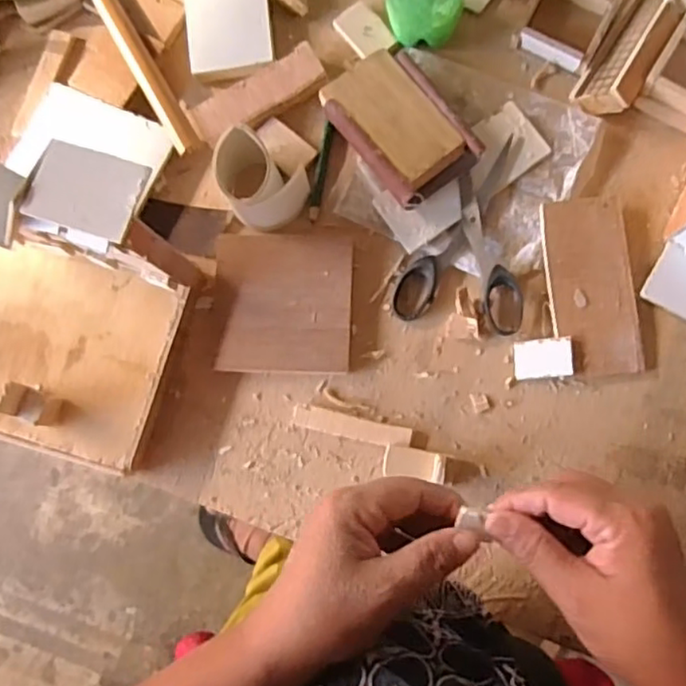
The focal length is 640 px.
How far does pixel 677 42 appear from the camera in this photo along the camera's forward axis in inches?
18.14

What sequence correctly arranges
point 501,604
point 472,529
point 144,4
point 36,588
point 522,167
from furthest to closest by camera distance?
point 36,588, point 144,4, point 522,167, point 501,604, point 472,529

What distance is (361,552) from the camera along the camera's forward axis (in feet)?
1.052

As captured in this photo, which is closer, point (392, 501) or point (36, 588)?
point (392, 501)

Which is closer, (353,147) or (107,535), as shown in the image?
(353,147)

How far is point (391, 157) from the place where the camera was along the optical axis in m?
0.460

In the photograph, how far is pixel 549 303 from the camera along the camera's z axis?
45.3 centimetres

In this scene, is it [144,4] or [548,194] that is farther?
[144,4]

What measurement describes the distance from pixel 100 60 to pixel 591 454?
479 millimetres

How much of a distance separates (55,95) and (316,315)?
0.277 meters

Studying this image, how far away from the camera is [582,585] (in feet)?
0.996

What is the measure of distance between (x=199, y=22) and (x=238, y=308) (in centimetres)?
23.0

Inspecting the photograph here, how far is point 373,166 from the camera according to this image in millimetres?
470

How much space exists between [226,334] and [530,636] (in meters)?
0.296

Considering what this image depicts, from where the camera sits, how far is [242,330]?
1.524ft

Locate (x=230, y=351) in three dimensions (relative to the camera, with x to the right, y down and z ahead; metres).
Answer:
(-0.080, 0.006, 0.463)

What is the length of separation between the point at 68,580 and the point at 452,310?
116.2cm

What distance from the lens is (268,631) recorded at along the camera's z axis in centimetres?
31.1

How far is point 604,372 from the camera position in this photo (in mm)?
443

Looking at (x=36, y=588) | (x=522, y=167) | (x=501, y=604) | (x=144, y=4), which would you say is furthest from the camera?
(x=36, y=588)

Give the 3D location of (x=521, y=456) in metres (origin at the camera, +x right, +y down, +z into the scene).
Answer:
(0.125, 0.079, 0.443)

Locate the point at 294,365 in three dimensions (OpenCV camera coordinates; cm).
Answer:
(-3.5, 1.6, 46.0)

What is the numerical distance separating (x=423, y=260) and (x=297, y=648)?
0.903 feet
